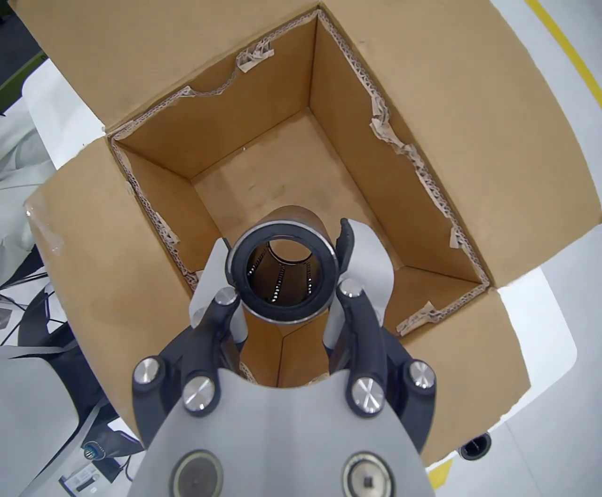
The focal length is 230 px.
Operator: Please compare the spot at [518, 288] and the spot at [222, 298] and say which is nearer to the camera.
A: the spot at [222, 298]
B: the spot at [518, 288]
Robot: A
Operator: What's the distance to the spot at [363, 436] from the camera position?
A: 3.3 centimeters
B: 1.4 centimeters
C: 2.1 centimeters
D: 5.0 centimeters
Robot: D
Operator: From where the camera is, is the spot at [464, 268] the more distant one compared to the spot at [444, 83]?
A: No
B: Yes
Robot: B
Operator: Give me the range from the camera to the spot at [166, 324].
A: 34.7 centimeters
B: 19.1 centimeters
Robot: B
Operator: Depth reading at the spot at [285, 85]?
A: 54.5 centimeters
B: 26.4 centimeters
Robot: B
